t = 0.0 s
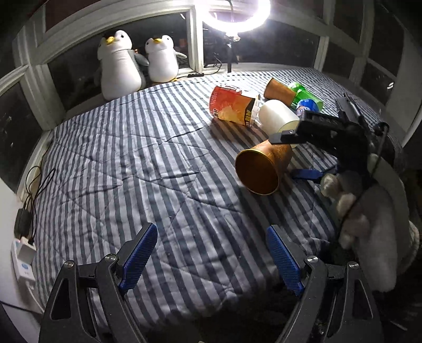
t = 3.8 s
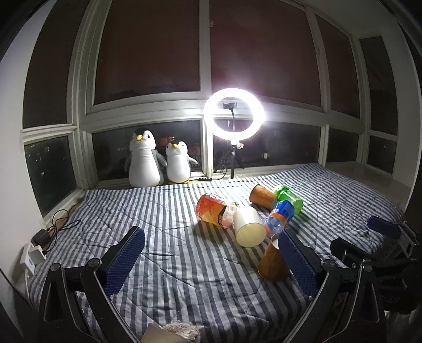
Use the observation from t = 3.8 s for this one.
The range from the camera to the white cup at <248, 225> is 0.355 m.
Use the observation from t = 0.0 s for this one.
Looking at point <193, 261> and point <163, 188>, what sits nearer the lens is point <193, 261>.
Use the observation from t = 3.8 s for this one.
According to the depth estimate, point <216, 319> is 0.199 m from the camera.
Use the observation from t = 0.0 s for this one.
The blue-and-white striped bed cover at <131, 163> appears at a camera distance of 0.290 m.
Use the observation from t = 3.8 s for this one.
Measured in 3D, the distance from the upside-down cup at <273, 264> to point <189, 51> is 0.966 m.
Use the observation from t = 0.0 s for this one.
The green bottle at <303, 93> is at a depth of 0.386 m.
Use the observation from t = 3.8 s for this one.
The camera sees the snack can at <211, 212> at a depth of 0.440 m.
